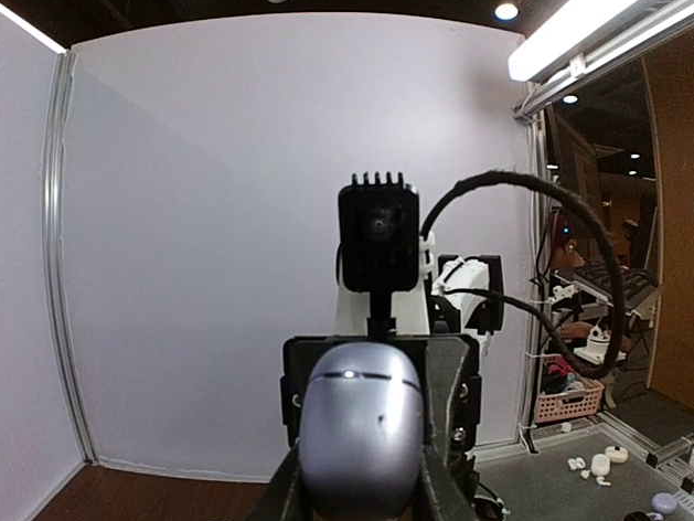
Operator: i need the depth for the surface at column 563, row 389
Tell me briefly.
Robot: I'd say 838 mm.
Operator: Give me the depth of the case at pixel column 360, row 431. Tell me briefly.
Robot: 68 mm or so.
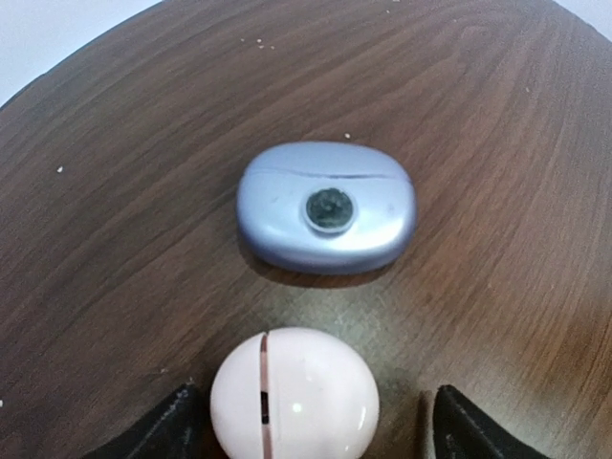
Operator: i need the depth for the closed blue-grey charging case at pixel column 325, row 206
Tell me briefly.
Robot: I'd say 99 mm.
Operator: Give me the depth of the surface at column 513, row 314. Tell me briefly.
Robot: 113 mm or so.
